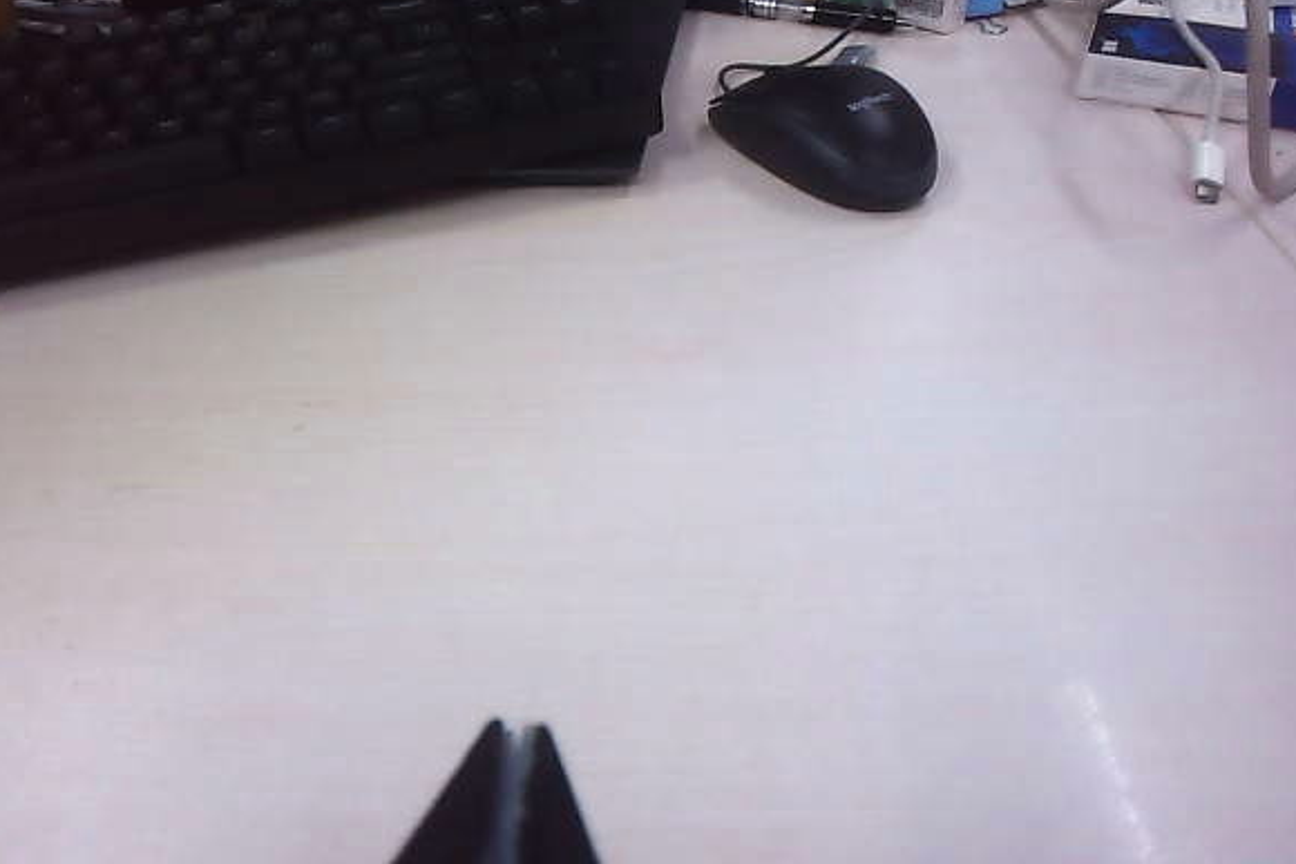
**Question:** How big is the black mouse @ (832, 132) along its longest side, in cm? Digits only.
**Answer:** 9.0

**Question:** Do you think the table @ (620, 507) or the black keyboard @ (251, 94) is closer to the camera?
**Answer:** table

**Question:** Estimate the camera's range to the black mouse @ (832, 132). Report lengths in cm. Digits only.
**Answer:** 39.1

